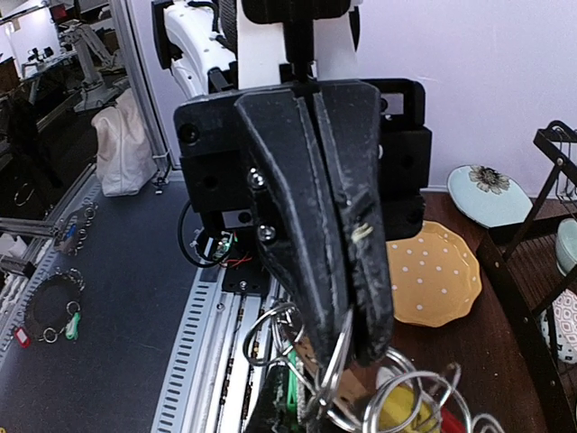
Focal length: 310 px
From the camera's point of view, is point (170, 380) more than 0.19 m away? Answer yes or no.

Yes.

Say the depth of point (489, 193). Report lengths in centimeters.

54.7 cm from the camera.

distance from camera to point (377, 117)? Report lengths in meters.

I'd say 0.082 m.

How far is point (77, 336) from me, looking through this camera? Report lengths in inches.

Looks like 14.7 in.

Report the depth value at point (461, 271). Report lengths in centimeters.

Approximately 42.1 cm.

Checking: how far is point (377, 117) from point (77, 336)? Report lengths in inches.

They're about 20.2 in apart.

